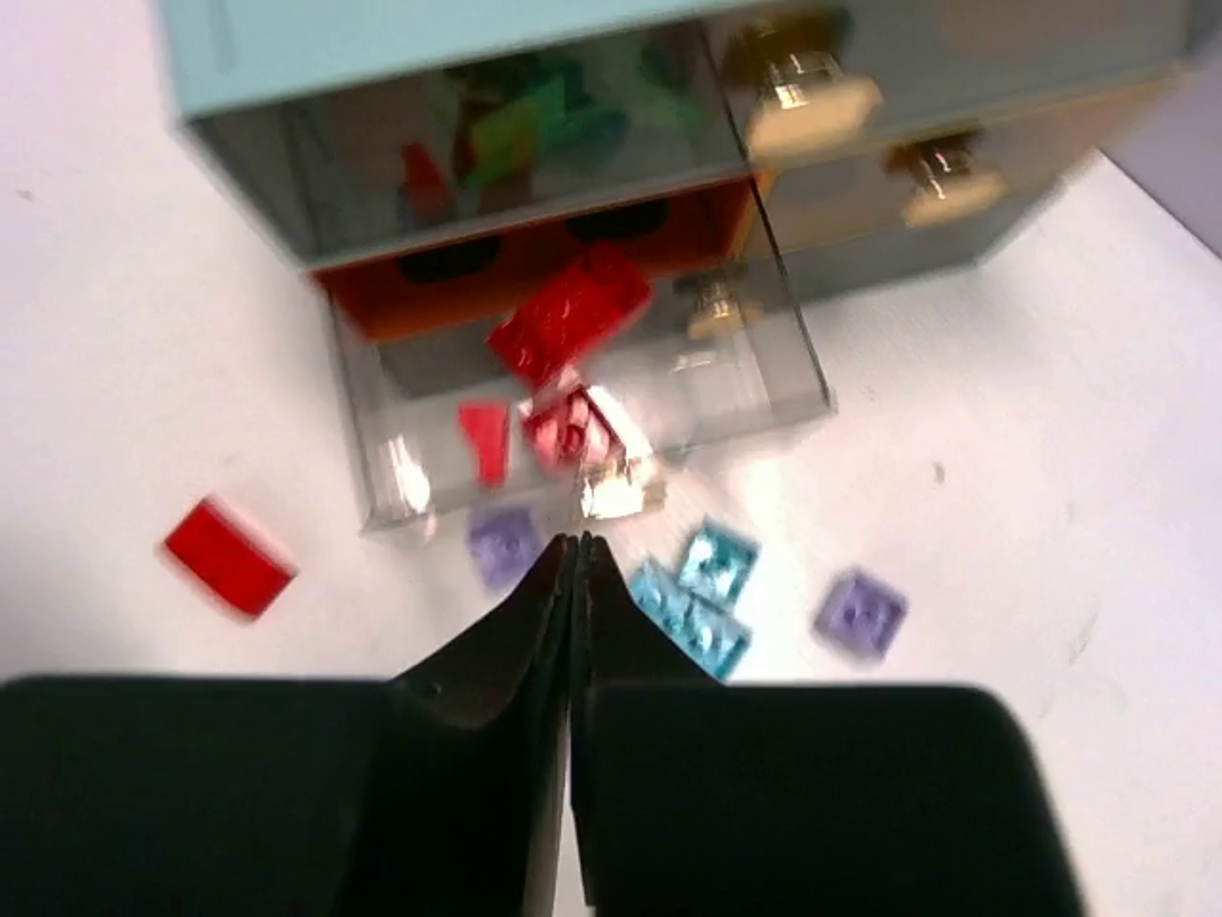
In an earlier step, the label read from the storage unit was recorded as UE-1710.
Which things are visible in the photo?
The photo shows a black gripper, a small cabinet with transparent drawers, and several toy bricks on a white surface.
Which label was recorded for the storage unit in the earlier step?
The label recorded for the storage unit was UE-1710.
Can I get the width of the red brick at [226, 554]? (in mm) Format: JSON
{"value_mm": 31}
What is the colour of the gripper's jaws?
Black
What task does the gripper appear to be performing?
The gripper appears to be sorting small toy bricks at an open transparent drawer.
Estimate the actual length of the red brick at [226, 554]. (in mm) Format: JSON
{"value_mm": 57}
